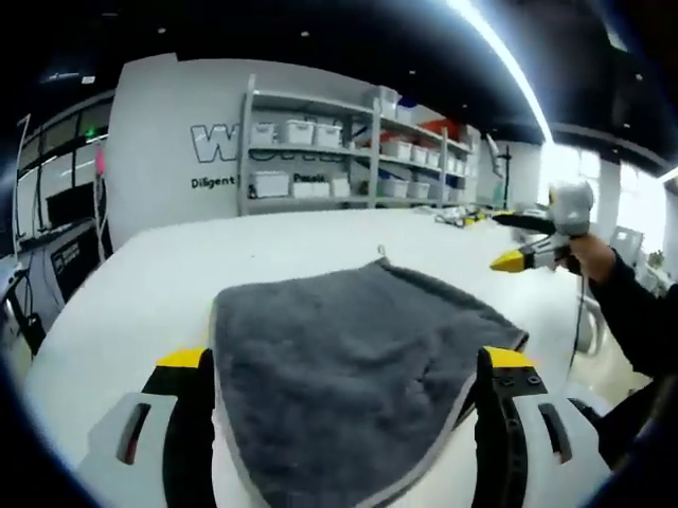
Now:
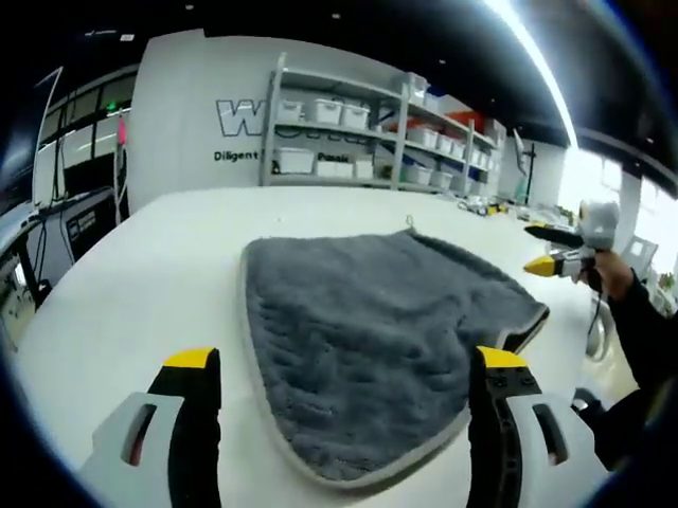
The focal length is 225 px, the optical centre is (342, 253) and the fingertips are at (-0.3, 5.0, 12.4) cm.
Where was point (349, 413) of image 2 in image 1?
[316, 467]
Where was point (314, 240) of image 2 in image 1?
[282, 284]
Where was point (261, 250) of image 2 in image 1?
[230, 301]
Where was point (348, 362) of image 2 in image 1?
[314, 419]
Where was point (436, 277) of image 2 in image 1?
[407, 315]
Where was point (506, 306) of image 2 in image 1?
[481, 338]
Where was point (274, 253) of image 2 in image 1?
[243, 303]
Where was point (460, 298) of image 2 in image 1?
[429, 341]
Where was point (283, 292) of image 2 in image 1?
[251, 349]
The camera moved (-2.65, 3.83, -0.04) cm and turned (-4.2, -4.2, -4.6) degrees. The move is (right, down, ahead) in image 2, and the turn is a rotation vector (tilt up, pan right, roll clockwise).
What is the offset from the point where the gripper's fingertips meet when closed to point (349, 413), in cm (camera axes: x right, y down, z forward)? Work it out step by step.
Match in image 1: (316, 467)
Lens distortion: too large to triangulate
Depth by eye ≈ 11.0 cm
Right of the camera ≈ 0.4 cm
Down from the camera ≈ 9.6 cm
From the fingertips = (right, down, depth) − fingertips = (0.4, 9.6, 11.0) − (-0.3, 5.0, 12.4) = (0.7, 4.6, -1.4) cm
If I closed now, would that point be between the fingertips? no
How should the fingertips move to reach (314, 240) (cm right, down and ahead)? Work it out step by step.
Match in image 1: (282, 284)
Lens distortion: small
Without the rotation = (282, 284) rotated by (4.2, 4.2, 4.6) degrees = (298, 263)
Shift in y = 263 − 240 = 23 px
Pixels from centre = 263 − 253 = 10 px
Depth = (focal length × move down − pixels from centre × move ahead) / shift = (225 × 3.83 − 10 × (-0.04)) / 23 = (861.75 − (-0.4)) / 23 = 862.15 / 23 = 37.5 cm
Right of the camera = (x − centre x) × depth / focal length = (314 − 342) × 37.5 / 225 = -4.7 cm
Down from the camera = (y − centre y) × depth / focal length = (240 − 253) × 37.5 / 225 = -2.2 cm
From the fingertips = (right, down, depth) − fingertips = (-4.7, -2.2, 37.5) − (-0.3, 5.0, 12.4) = (-4.4, -7.2, 25.1) cm
If I closed now, would that point be between the fingertips? no
